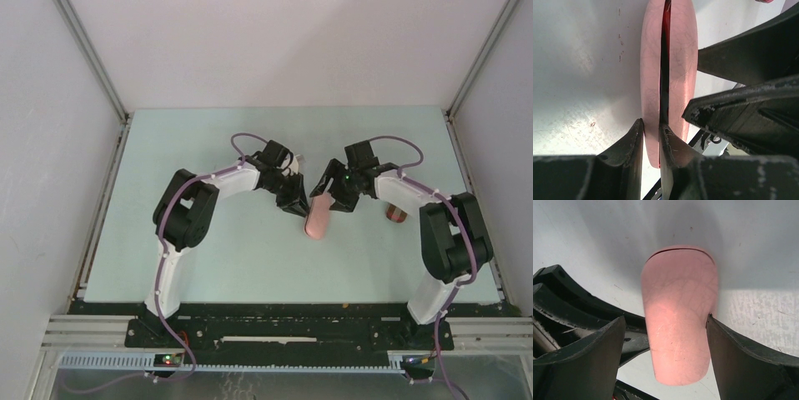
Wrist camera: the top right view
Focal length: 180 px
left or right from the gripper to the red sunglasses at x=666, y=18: right
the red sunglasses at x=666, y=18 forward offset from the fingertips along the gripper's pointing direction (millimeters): 27
